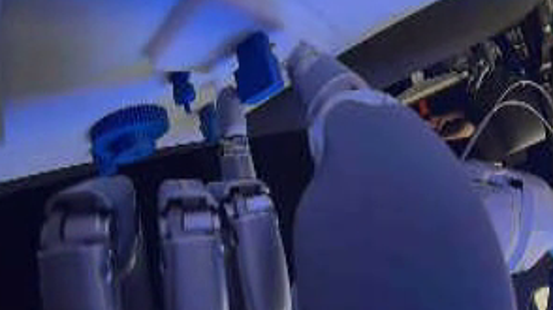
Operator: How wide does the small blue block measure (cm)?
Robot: 2.3
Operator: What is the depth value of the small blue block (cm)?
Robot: 12.6
